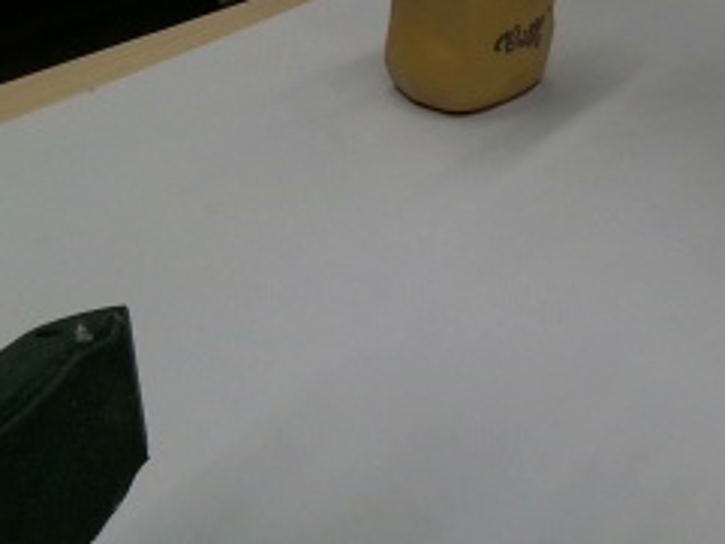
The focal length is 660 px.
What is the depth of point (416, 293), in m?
0.23
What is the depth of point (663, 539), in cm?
16.0
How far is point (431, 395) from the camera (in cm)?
19.3
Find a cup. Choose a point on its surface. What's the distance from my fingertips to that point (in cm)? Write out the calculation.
Where the fingertips would meet: pixel (473, 339), depth ~ 11.2 cm
Cup: pixel (470, 37), depth ~ 29.0 cm
Forward = object depth - fingertip depth = 29.0 - 11.2 = 17.8 cm
Right of the fingertips ~ 1.5 cm
Down from the fingertips ~ -13.1 cm
Straight-line distance = sqrt(forward**2 + right**2 + down**2) = sqrt(17.8**2 + 1.5**2 + (-13.1)**2) = 22.2 cm
